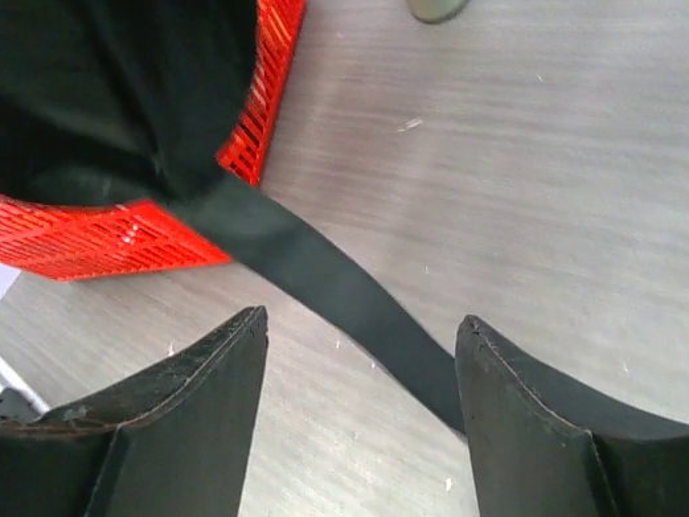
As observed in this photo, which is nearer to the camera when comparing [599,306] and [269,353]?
[599,306]

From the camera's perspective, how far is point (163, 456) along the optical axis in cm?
7.7

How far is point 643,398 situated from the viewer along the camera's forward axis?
0.27 m

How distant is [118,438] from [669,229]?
336mm

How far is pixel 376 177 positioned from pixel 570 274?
0.18m

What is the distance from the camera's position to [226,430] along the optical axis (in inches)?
4.35

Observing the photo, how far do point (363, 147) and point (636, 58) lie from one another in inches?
8.90

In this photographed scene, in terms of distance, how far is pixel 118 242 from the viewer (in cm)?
44.4

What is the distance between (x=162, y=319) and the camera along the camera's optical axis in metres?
0.48

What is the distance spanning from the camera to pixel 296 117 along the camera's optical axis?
529mm

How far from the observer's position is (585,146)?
1.185ft

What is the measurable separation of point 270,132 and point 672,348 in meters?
0.40

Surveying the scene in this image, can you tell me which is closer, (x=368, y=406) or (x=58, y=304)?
(x=368, y=406)

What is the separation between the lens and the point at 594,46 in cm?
39.6

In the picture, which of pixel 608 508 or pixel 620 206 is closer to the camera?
pixel 608 508

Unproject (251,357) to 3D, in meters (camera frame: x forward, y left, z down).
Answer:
(0.134, 0.024, 0.025)

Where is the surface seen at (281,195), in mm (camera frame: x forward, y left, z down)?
(486, 59, -59)
